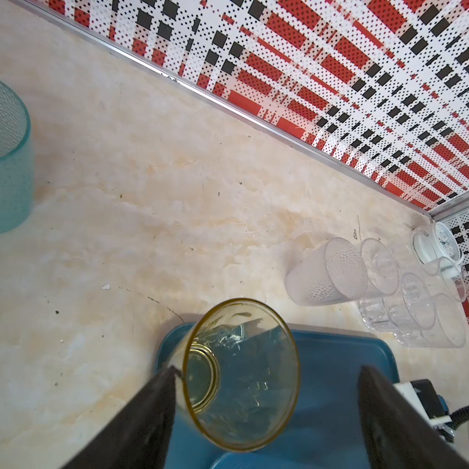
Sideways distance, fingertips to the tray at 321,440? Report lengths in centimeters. right 6.8 cm
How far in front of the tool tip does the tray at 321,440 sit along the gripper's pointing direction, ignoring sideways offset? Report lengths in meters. about 0.120 m
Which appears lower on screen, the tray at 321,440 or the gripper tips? the tray at 321,440
